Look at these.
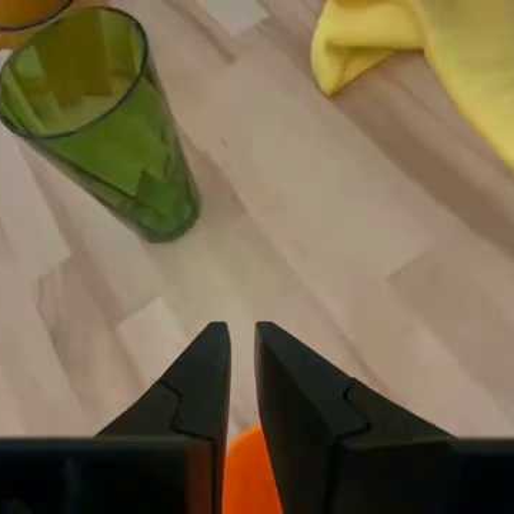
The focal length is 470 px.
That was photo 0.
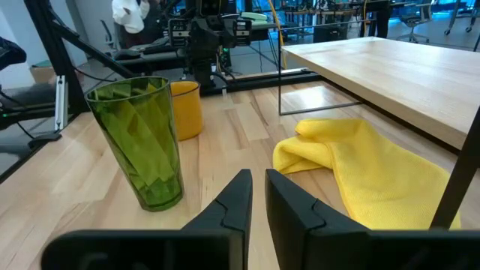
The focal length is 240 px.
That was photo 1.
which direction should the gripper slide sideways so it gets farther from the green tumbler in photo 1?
right
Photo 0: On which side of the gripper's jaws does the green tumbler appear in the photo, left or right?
left
